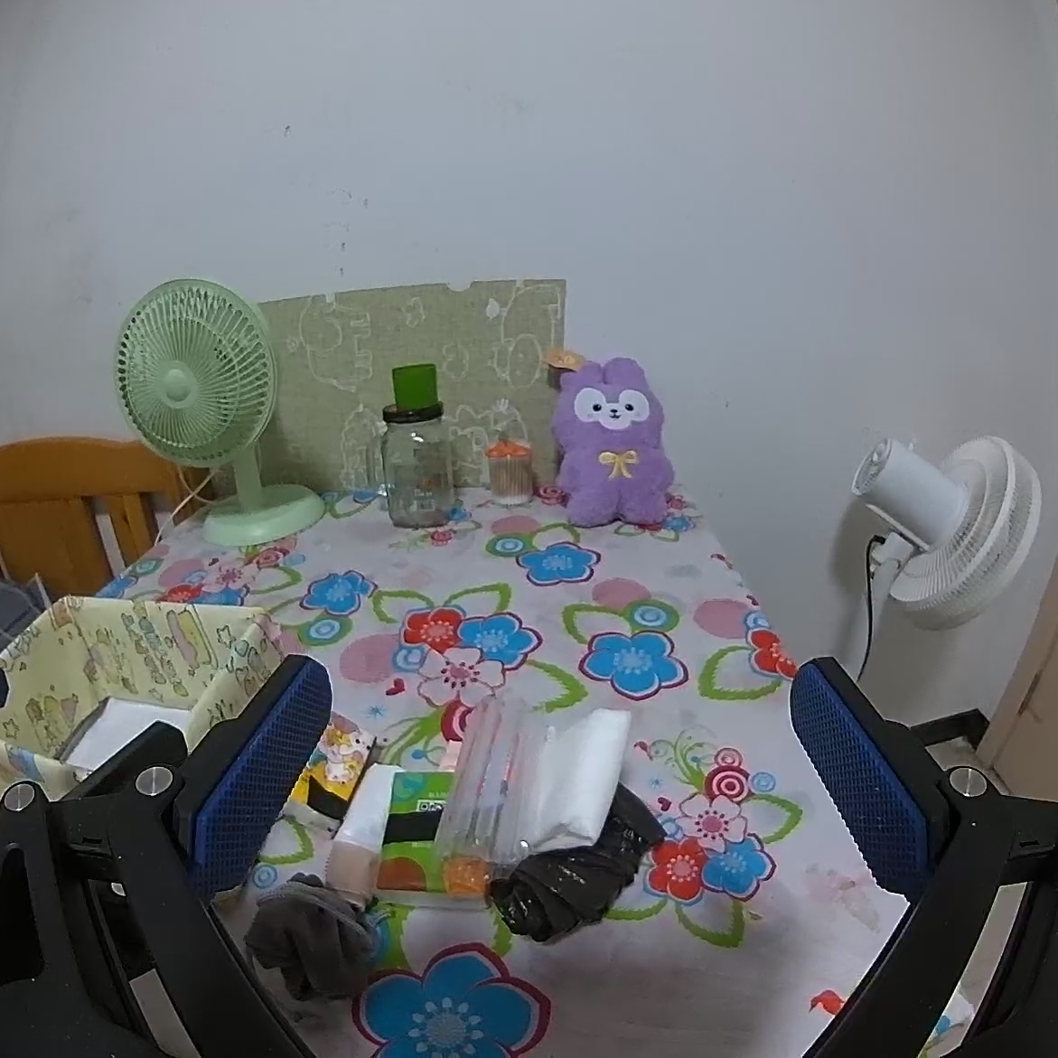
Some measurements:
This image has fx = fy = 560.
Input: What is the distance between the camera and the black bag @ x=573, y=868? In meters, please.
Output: 0.208 meters
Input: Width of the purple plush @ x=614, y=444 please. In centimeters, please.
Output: 12.3 centimeters
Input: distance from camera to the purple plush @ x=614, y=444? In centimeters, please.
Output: 63.8 centimeters
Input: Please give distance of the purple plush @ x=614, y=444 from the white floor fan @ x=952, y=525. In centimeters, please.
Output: 47.2 centimeters
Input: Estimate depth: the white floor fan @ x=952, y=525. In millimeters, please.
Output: 608 millimeters
